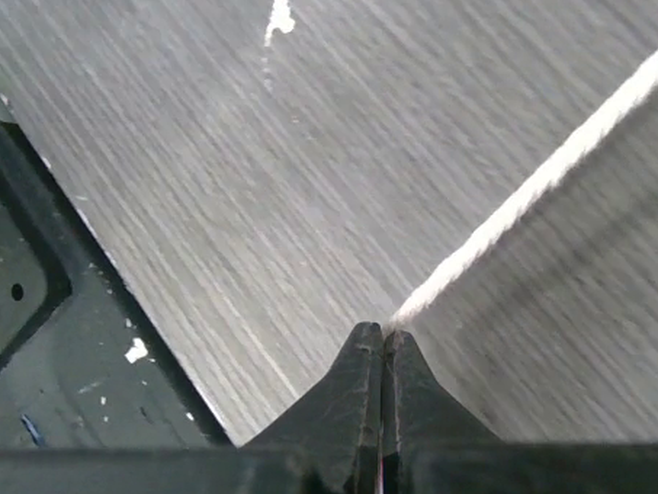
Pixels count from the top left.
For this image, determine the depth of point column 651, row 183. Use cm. Approx. 14.2 cm.
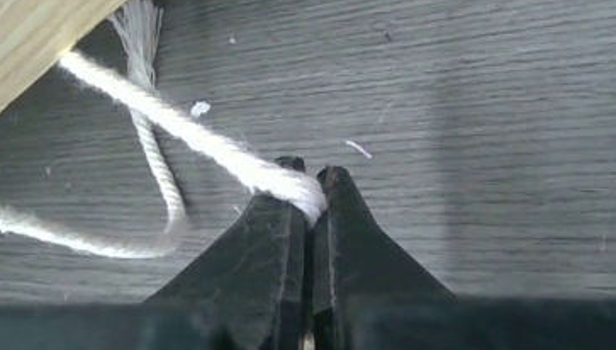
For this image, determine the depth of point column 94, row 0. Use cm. Approx. 16.1 cm.
